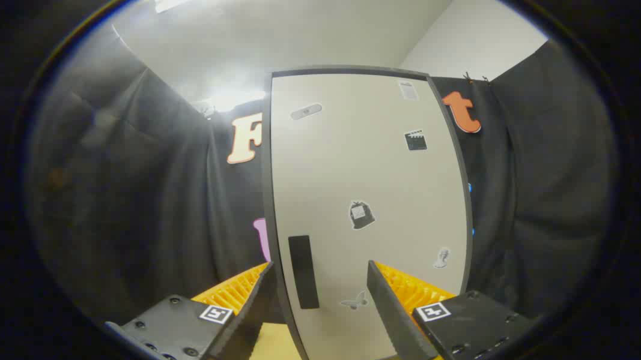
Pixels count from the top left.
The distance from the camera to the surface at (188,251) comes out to 684 millimeters.
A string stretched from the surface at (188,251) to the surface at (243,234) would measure 290 millimeters.
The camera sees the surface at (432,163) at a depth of 294 millimeters.
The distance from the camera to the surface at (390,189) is 283 millimeters.
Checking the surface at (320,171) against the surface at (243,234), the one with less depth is the surface at (320,171).
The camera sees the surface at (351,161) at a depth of 291 millimeters.
